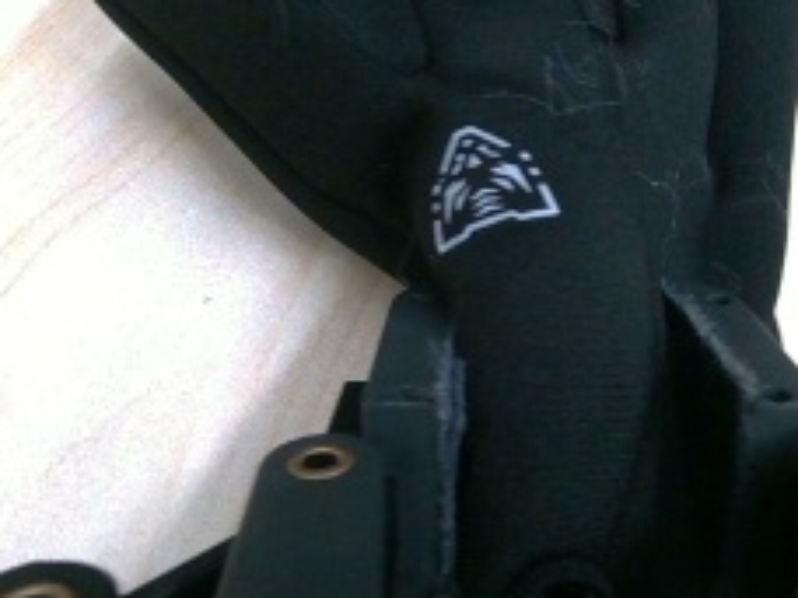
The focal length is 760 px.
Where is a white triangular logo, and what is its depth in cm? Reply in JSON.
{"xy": [488, 190], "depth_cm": 8.8}
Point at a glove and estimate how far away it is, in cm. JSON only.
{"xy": [540, 190], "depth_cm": 8.7}
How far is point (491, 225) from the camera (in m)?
0.09
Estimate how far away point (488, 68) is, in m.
0.10
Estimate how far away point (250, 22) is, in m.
0.10
